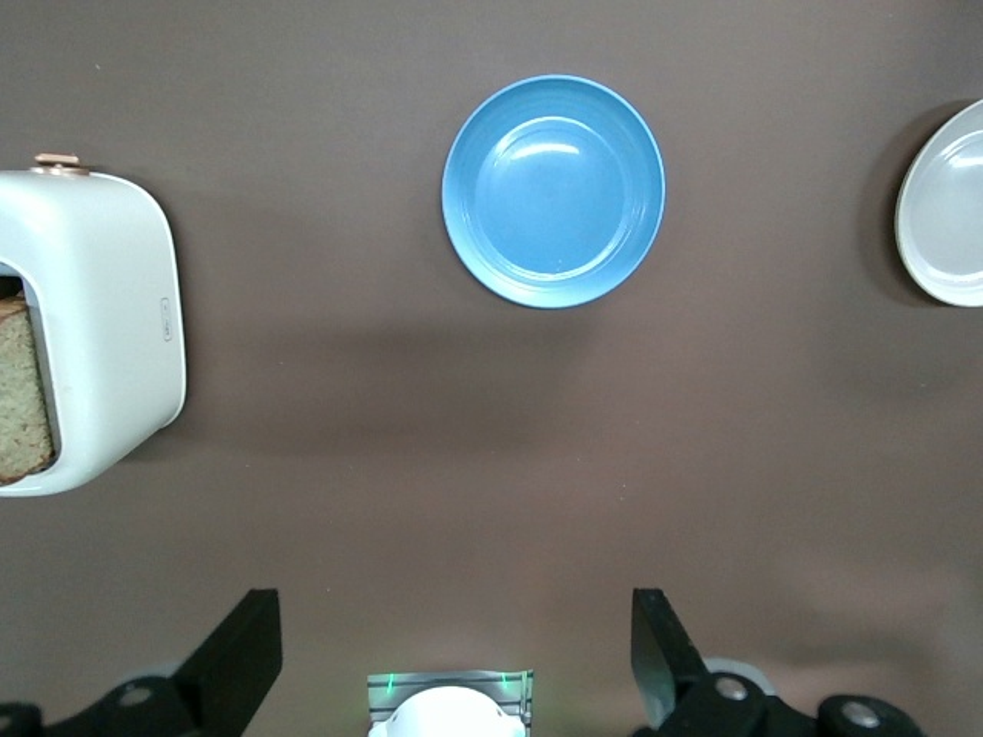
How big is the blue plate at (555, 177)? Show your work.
Actual span ≈ 19.9 cm
Opposite edges: (553, 76), (553, 307)
Apparent span = 307 - 76 = 231 px
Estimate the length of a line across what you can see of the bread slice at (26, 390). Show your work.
Actual span ≈ 11.0 cm
Opposite edges: (26, 307), (26, 473)
Apparent span = 473 - 307 = 166 px
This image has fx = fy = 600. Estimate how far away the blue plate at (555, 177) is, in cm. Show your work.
Distance from the camera = focal length · actual span / apparent span = 600 · 19.9 / 231 = 51.7 cm
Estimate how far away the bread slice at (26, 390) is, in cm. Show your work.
Distance from the camera = focal length · actual span / apparent span = 600 · 11.0 / 166 = 39.8 cm
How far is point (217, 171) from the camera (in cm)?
52.0
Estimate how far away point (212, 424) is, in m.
0.587
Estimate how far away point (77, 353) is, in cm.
40.3
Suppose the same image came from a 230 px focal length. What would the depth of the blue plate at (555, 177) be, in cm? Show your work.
Distance from the camera = focal length · actual span / apparent span = 230 · 19.9 / 231 = 19.8 cm
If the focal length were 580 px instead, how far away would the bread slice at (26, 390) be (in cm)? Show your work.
Distance from the camera = focal length · actual span / apparent span = 580 · 11.0 / 166 = 38.4 cm
